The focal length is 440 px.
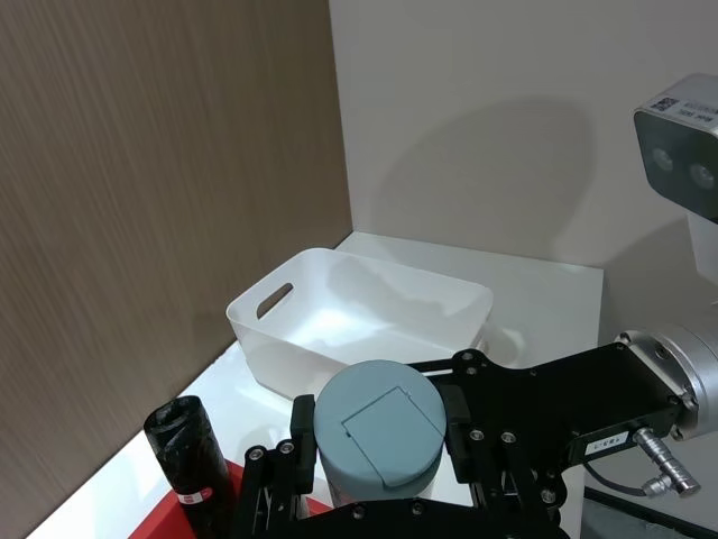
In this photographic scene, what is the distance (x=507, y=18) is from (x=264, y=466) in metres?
0.69

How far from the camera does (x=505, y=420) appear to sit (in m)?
0.20

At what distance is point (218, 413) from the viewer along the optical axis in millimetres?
566

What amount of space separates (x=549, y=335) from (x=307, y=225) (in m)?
0.45

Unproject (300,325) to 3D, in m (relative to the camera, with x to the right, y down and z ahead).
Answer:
(-0.095, 0.095, 0.686)

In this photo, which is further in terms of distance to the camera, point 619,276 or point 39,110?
point 619,276

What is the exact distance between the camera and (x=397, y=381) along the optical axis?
6.96 inches

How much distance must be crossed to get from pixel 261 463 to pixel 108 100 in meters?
0.44

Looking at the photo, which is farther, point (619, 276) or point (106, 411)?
point (619, 276)

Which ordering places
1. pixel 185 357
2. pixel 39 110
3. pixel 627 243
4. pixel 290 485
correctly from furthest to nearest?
pixel 627 243 > pixel 185 357 > pixel 39 110 > pixel 290 485

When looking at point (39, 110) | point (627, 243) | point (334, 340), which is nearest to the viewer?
point (39, 110)

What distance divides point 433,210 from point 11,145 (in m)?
0.65

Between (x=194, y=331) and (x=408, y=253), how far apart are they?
431 mm

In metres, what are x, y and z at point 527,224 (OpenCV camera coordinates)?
(0.293, -0.070, 0.778)

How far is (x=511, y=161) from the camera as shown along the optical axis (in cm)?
73.8

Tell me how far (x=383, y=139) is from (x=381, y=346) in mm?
396

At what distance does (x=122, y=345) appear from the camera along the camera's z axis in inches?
20.20

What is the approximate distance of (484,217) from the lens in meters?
0.81

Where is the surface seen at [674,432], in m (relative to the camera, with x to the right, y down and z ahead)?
(0.152, 0.082, 0.212)

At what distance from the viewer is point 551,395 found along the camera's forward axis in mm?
210

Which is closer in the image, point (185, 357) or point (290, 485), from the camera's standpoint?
point (290, 485)

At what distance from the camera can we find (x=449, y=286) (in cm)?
58.3

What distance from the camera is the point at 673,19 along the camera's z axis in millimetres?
556
